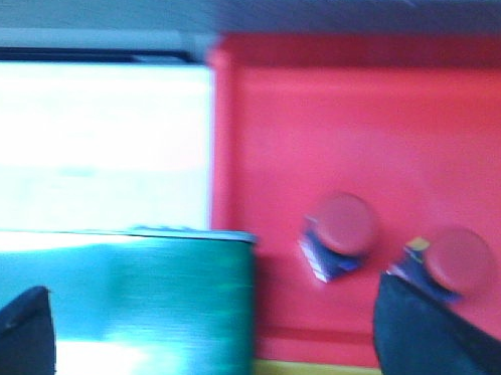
Prompt: Along the approach vector, what's the offset from the TCP to the red tray @ (416,125)? Give it in inches. Just the number.
Response: 11.5

Prompt: To grab the red tray @ (416,125), do I steer left or right?
Response: right

